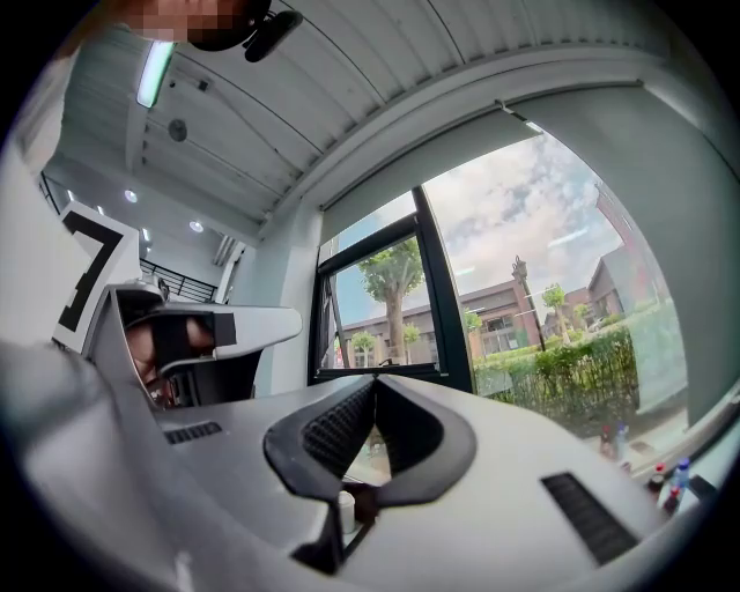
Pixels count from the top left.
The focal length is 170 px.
**Question:** Where along the depth axis is pixel (x=527, y=323), counting from the camera?
**Answer:** I'd estimate 20.9 inches.

**Question:** Please tell me the depth of pixel (x=312, y=384) as seen from the camera.
**Answer:** Estimated at 40.5 inches.

**Question:** need distance pixel (x=300, y=337) to pixel (x=475, y=345)
**Answer:** Best guess: 39.9 inches.

**Question:** Straight-line distance, pixel (x=228, y=185) to pixel (x=498, y=382)?
**Answer:** Best guess: 109.9 inches.

**Question:** how far away is pixel (x=527, y=323) from pixel (x=312, y=384)
**Answer:** approx 47.4 inches

**Question:** In this picture, how far from the camera is pixel (x=228, y=185)?
**Answer:** It's roughly 56.9 inches from the lens.

**Question:** From the camera's viewpoint, is pixel (x=498, y=382) closer in than pixel (x=405, y=256)? (yes/no)
**Answer:** yes

**Question:** Looking at this photo, what's the depth of pixel (x=475, y=345)?
**Answer:** Roughly 24.6 inches from the viewpoint.

